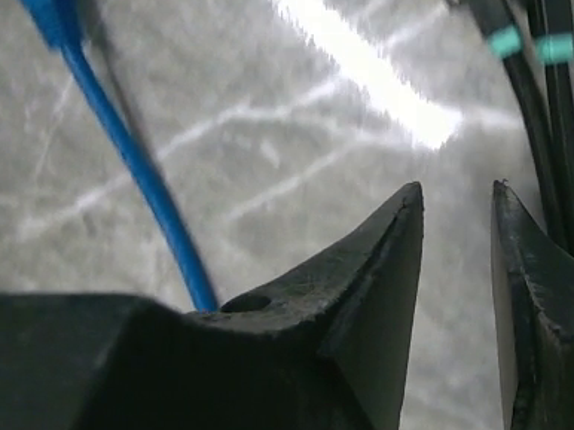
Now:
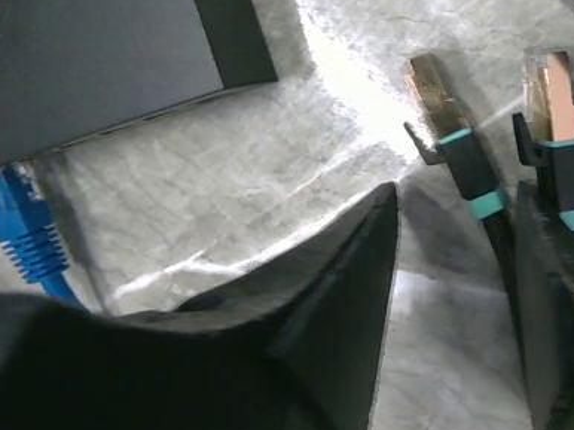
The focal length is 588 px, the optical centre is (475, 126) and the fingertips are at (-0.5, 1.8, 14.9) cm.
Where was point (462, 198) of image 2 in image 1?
[482, 34]
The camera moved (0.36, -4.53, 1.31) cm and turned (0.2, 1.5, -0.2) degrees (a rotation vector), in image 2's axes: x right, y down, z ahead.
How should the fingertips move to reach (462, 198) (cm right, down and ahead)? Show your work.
In image 1: (482, 34)
Lens distortion: small
Corrected for the turn = (482, 34) rotated by (-0.2, -1.5, 0.2) degrees = (467, 36)
Parallax in y = 36 − 198 = -162 px
Pixels from centre = 36 − 126 = -90 px
Depth = (focal length × move down − pixels from centre × move ahead) ÷ parallax = (588 × (-4.53) − (-90) × 1.31) ÷ (-162) = (-2663.64 − (-117.9)) ÷ (-162) = -2545.74 ÷ (-162) = 15.7 cm
Right of the camera = (x − centre x) × depth ÷ focal length = (462 − 475) × 15.7 ÷ 588 = -0.3 cm
Down from the camera = (y − centre y) × depth ÷ focal length = (198 − 126) × 15.7 ÷ 588 = 1.9 cm
From the fingertips = (right, down, depth) − fingertips = (-0.3, 1.9, 15.7) − (-0.5, 1.8, 14.9) = (0.2, 0.1, 0.8) cm
Between the fingers? yes
